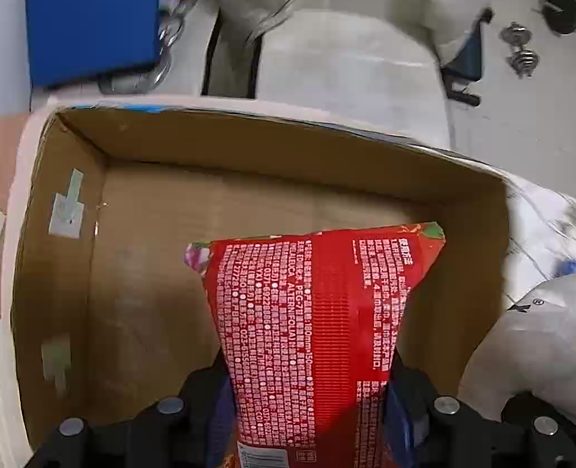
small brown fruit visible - no
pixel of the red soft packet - 320,346
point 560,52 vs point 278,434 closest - point 278,434
